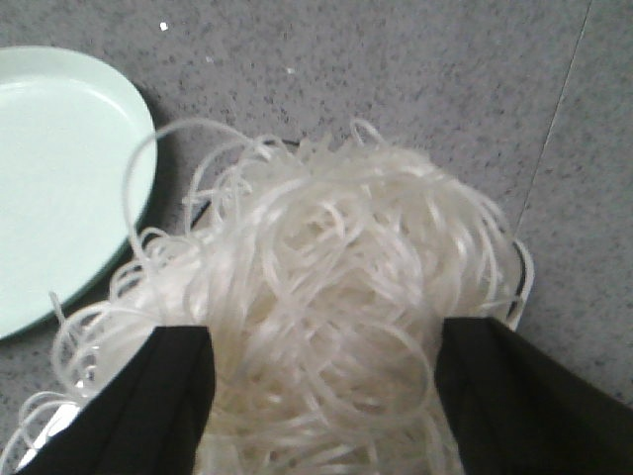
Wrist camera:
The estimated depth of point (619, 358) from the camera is 22 cm.
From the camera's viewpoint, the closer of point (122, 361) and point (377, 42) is point (122, 361).
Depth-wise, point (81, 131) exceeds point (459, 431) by 19 cm.
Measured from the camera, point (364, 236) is 12 cm away.
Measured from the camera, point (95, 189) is 27 cm away.
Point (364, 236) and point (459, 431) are 5 cm apart.
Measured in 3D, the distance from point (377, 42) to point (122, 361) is 25 cm.
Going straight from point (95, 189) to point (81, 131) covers 4 cm.
